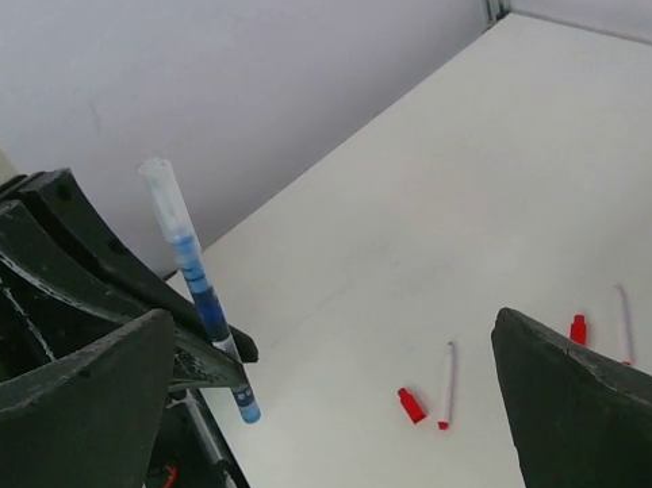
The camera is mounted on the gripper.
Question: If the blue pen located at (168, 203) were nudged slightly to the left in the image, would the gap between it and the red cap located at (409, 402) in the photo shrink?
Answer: no

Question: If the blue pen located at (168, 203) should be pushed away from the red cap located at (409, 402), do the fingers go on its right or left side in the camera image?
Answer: right

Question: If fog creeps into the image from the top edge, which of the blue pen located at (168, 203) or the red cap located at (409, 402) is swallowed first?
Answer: the blue pen

